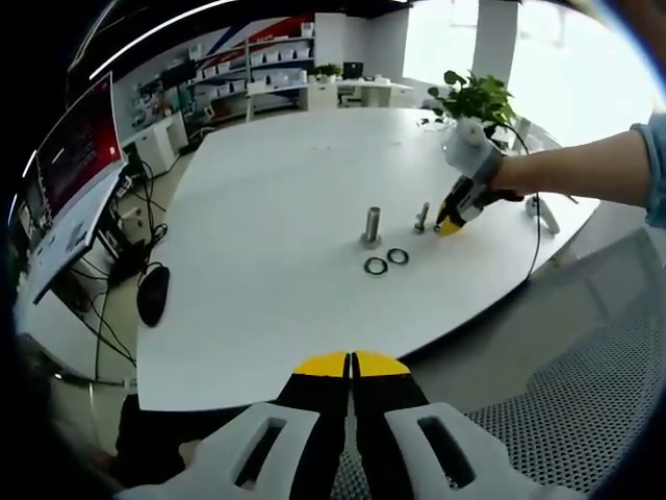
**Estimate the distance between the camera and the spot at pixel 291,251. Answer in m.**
about 0.344 meters

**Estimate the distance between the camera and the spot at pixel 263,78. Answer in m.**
about 3.593 meters

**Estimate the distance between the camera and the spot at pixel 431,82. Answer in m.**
about 2.592 meters

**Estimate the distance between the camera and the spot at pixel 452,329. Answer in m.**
about 0.260 meters

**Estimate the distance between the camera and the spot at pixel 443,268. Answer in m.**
about 0.328 meters

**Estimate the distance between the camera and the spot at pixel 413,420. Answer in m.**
about 0.051 meters

